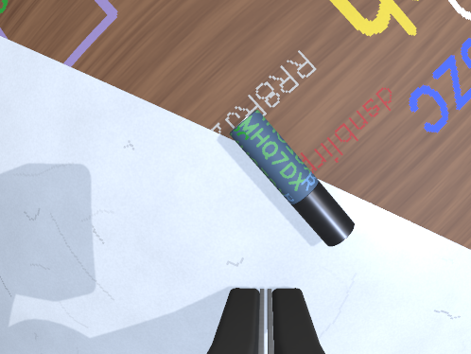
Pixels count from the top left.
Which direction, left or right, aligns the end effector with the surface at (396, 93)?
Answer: Right.
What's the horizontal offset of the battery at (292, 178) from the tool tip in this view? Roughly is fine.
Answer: Right by 7 millimetres.
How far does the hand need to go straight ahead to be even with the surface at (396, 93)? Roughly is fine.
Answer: 6 millimetres.
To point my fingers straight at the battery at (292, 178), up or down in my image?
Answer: Up.
